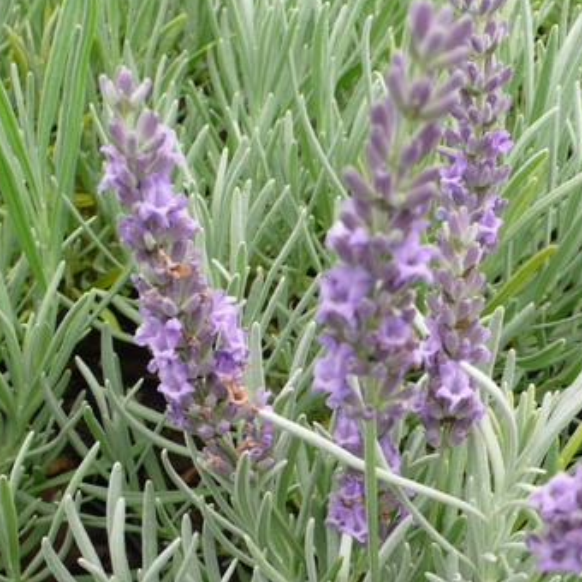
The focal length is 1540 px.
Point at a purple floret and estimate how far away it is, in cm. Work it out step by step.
Position in the image: (178, 286)
Edges: (117, 71), (230, 471)
Span in the image = sqrt((230 - 117)**2 + (471 - 71)**2) = 416 px
Physical span ~ 7.2 cm
Depth = focal length * physical span / span in the image = 1540 * 7.2 / 416 = 26.7 cm
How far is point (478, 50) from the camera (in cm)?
32.4
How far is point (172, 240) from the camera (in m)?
0.262
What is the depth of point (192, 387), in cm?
27.6
